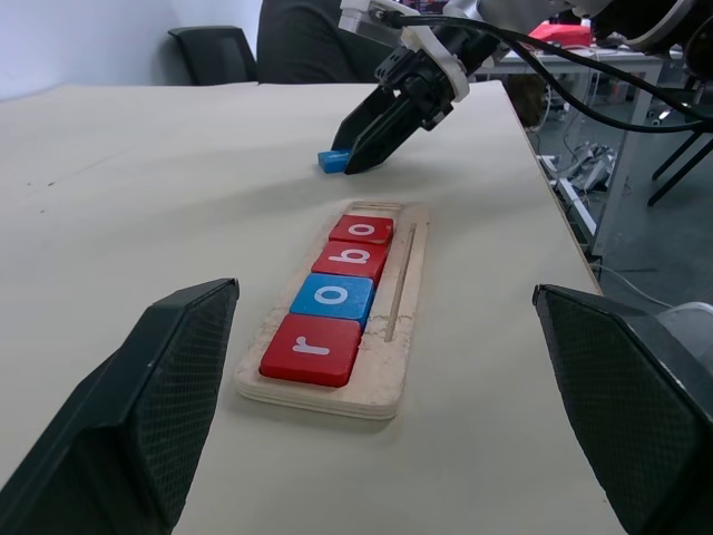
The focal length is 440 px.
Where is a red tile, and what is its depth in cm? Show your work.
Position in the image: (313, 350)
Edges: (271, 343), (356, 356)
Apparent size = sqrt((356 - 271)^2 + (356 - 343)^2) = 86 px
Actual size ≈ 3.0 cm
Depth = focal length * actual size / apparent size = 440 * 3.0 / 86 = 15.3 cm
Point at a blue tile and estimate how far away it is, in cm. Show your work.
Position in the image: (328, 295)
Edges: (300, 288), (370, 305)
Apparent size = sqrt((370 - 300)^2 + (305 - 288)^2) = 72 px
Actual size ≈ 3.0 cm
Depth = focal length * actual size / apparent size = 440 * 3.0 / 72 = 18.3 cm
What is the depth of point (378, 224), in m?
0.233
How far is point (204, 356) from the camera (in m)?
0.079
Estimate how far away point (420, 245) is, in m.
0.221
